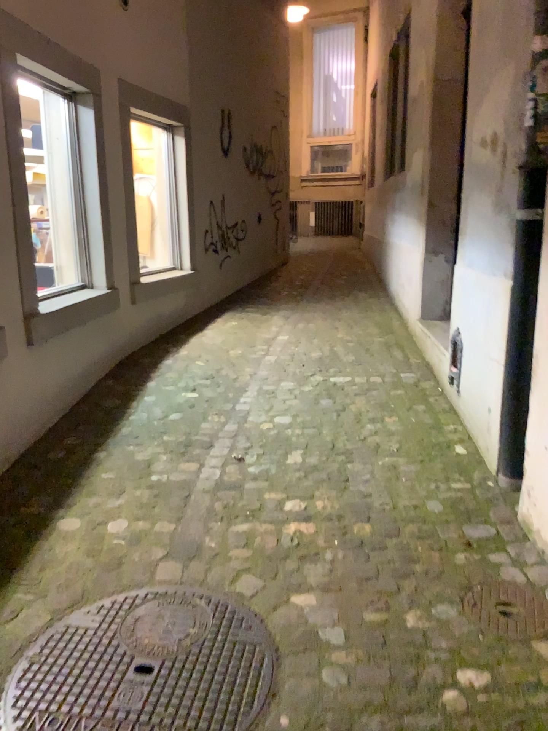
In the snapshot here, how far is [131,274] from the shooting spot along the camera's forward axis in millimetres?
4145

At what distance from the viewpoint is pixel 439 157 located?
423cm

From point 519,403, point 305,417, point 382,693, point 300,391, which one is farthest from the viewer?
point 300,391

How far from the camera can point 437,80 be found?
4109mm

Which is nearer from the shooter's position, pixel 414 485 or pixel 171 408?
pixel 414 485

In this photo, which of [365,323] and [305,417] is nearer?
[305,417]

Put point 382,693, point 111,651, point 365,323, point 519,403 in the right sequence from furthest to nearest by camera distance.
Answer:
point 365,323, point 519,403, point 111,651, point 382,693

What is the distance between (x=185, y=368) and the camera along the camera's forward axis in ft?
13.0

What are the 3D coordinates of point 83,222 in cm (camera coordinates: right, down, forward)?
(-122, -87, 391)

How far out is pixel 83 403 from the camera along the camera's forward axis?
11.2 feet

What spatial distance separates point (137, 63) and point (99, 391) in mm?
2219

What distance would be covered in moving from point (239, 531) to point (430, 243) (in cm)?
290

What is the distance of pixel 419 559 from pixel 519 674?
1.69 feet

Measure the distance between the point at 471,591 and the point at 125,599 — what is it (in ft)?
3.53

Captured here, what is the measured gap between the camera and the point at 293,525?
7.36ft

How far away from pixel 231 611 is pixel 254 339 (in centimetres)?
287

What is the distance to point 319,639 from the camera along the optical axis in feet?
5.57

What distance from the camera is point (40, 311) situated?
296cm

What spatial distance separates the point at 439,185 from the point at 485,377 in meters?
2.00

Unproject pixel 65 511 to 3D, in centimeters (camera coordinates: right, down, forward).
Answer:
(-80, 59, 235)

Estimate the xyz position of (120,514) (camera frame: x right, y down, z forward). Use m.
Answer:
(-0.59, 0.60, 2.34)

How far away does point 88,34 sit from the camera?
3441 mm

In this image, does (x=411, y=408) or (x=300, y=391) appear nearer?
(x=411, y=408)
